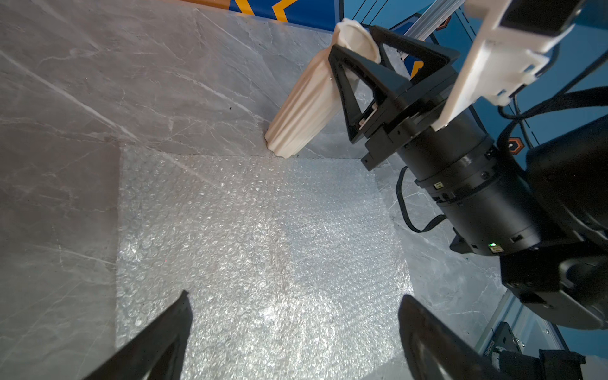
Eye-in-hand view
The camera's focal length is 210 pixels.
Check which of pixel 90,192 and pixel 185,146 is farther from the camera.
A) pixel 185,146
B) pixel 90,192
A) pixel 185,146
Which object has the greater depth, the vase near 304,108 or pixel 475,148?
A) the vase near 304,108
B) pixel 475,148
A) the vase near 304,108
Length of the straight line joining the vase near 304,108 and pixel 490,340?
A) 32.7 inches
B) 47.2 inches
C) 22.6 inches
C) 22.6 inches
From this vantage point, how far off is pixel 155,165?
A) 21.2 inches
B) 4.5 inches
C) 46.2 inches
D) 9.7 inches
D) 9.7 inches
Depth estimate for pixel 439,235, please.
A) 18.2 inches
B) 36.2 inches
A) 18.2 inches
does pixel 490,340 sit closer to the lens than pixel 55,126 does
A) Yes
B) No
B) No
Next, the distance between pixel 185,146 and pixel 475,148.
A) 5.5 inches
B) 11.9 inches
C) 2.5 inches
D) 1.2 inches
B) 11.9 inches
